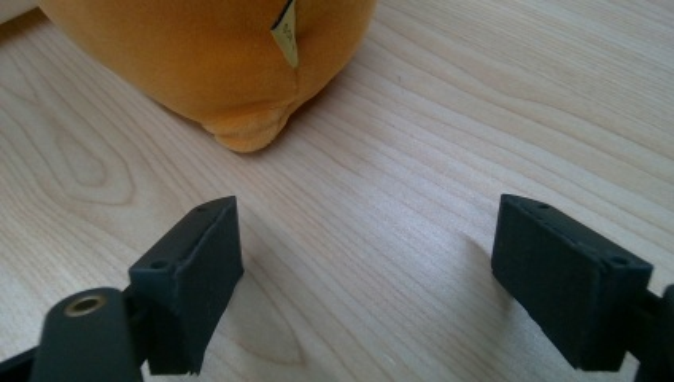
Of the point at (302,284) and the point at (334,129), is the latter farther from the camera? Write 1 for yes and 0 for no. 1
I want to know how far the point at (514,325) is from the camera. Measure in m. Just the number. 0.096
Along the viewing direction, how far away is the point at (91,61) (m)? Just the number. 0.147
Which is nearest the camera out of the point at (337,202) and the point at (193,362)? point at (193,362)
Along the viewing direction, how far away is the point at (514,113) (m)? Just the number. 0.132
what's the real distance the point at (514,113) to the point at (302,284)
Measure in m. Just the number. 0.102
